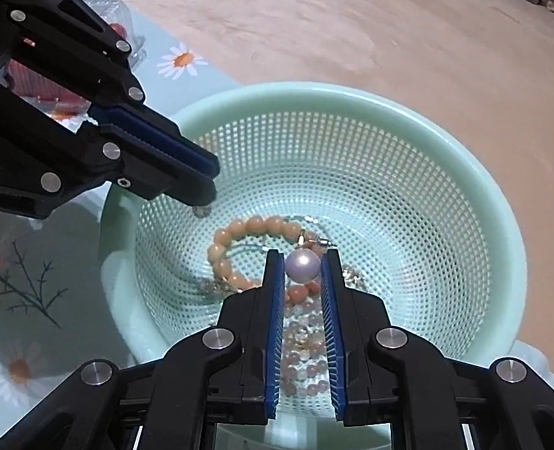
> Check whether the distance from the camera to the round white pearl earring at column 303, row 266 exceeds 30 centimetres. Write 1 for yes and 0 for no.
0
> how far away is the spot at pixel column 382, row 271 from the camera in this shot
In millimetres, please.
249 millimetres.
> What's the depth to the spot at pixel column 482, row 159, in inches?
13.0 inches.
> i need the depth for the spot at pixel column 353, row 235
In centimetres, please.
26.4 centimetres.
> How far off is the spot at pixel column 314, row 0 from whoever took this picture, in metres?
0.527 metres.
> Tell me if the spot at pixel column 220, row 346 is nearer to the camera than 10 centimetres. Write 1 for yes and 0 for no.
1
